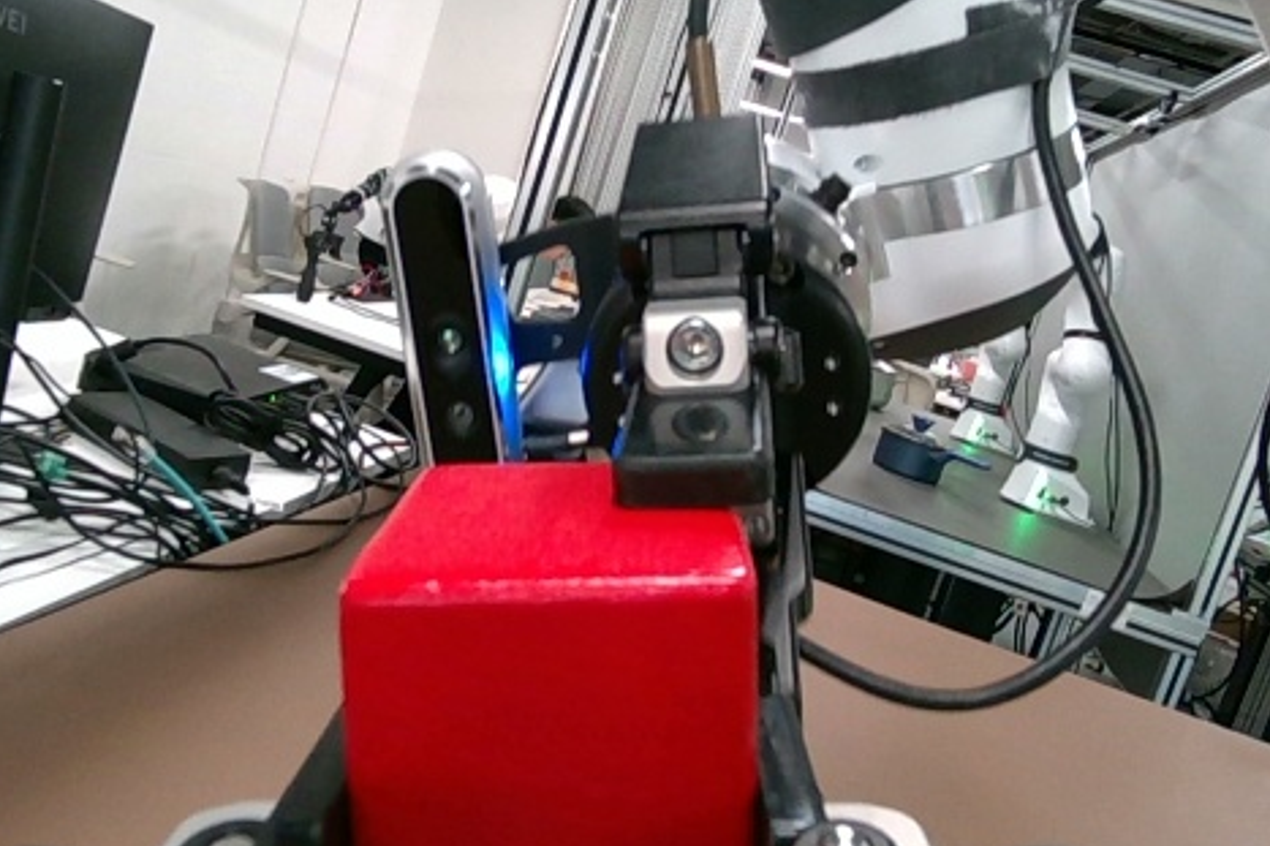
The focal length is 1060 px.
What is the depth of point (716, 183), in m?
0.161
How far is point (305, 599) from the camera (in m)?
0.868
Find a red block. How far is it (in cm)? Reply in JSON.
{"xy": [547, 640], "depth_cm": 11.5}
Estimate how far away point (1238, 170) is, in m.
2.269
